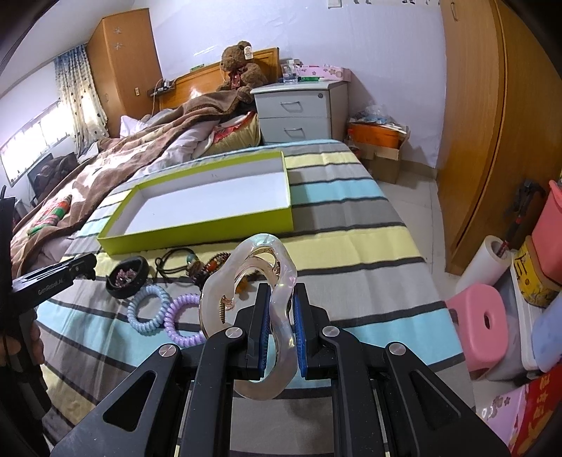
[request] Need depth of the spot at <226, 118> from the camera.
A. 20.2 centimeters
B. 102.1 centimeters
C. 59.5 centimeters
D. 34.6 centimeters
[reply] B
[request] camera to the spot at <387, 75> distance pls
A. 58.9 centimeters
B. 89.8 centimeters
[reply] B
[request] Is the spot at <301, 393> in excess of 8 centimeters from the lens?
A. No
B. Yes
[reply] B
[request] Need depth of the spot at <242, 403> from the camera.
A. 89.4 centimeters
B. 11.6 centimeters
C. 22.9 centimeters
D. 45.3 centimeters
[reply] B
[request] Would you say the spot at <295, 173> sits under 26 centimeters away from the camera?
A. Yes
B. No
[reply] B
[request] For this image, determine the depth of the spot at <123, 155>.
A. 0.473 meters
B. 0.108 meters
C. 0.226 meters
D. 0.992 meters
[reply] D
